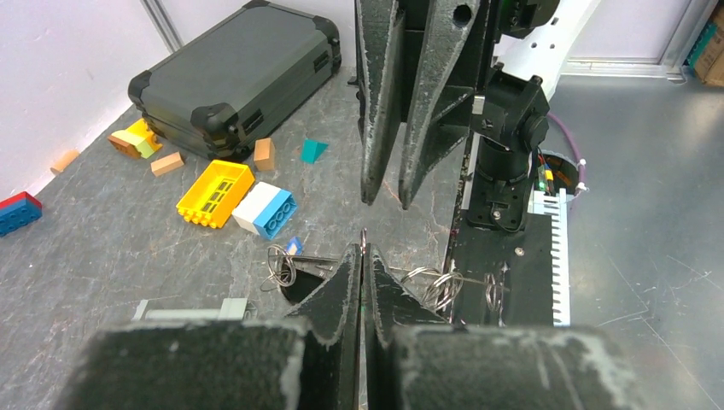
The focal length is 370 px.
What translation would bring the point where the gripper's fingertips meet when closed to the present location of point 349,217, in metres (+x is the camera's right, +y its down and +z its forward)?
(-0.023, -0.003, 0.356)

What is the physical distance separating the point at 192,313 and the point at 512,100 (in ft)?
1.410

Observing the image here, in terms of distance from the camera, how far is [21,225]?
0.585 m

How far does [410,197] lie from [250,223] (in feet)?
1.238

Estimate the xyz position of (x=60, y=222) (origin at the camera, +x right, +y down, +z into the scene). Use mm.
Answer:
(-488, 26, 580)

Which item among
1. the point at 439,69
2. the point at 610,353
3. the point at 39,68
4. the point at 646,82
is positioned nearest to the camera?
the point at 610,353

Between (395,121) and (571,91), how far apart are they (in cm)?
55.4

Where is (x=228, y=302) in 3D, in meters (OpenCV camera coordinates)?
(-0.155, 0.108, 0.410)

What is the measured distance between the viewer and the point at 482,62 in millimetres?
187

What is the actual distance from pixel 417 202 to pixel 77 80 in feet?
2.292

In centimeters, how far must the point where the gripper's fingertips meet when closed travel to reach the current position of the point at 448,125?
8.7

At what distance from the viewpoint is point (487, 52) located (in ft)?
0.606

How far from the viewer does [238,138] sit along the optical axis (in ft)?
1.885

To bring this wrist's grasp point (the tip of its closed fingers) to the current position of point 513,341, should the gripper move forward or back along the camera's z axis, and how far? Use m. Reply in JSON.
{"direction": "back", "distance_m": 0.117}

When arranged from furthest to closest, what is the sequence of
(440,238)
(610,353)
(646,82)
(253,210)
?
(646,82)
(253,210)
(440,238)
(610,353)

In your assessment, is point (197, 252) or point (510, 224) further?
point (197, 252)

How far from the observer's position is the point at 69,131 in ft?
2.302

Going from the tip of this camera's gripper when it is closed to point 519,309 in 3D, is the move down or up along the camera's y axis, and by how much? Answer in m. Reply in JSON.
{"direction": "down", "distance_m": 0.091}

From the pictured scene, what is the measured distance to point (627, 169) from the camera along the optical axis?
49.0cm

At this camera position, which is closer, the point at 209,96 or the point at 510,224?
the point at 510,224

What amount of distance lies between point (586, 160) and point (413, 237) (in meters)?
0.270

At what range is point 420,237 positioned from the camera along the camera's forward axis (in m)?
0.469

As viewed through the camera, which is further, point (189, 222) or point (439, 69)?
point (189, 222)

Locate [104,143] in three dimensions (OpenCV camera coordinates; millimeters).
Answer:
(-508, -122, 706)

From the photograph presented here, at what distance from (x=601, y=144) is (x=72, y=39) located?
930 mm

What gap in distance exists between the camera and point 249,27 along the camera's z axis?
0.677 m

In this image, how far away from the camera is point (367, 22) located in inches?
6.17
